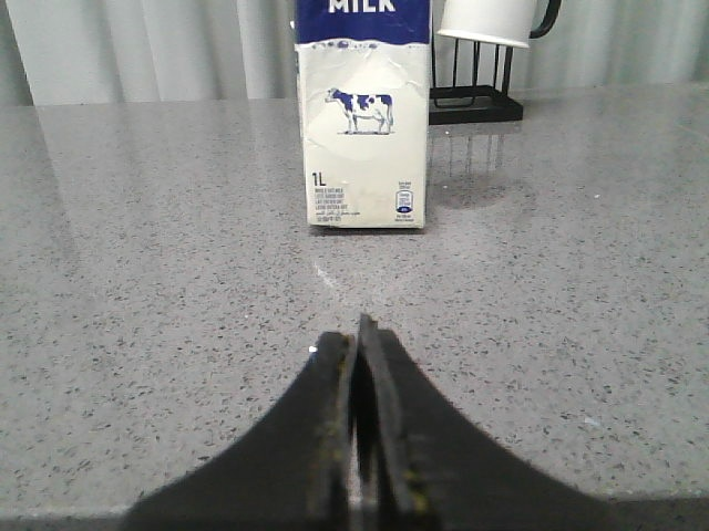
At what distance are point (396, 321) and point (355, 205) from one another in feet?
0.326

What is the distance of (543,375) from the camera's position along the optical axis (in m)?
0.222

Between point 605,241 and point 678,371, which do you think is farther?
point 605,241

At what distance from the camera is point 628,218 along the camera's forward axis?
35.5 cm

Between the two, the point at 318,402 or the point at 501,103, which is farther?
the point at 501,103

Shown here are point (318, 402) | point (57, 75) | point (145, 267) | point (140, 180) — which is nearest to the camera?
point (318, 402)

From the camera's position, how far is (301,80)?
31.0 cm

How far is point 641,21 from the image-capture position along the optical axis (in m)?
0.746

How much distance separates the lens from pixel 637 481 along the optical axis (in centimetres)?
17.6

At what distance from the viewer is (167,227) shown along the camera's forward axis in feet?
1.208

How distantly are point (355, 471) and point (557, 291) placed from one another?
175 mm

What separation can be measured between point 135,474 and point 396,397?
0.138m

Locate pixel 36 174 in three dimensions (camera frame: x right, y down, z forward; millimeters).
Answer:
(-280, -59, 480)

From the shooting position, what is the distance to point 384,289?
286 mm

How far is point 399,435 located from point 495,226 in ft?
0.956

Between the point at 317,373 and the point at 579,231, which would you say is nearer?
the point at 317,373

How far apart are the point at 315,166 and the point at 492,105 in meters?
0.383

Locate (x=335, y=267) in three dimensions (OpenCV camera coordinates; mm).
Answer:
(-12, 15, 311)

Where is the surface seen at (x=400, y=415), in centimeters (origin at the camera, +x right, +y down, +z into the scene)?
(0.7, 2.6, 8.1)

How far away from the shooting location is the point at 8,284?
30.5cm

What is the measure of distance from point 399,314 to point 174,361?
10.5 cm

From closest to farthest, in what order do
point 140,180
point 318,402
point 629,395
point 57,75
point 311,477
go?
point 311,477, point 318,402, point 629,395, point 140,180, point 57,75

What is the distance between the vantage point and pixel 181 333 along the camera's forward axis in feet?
0.844
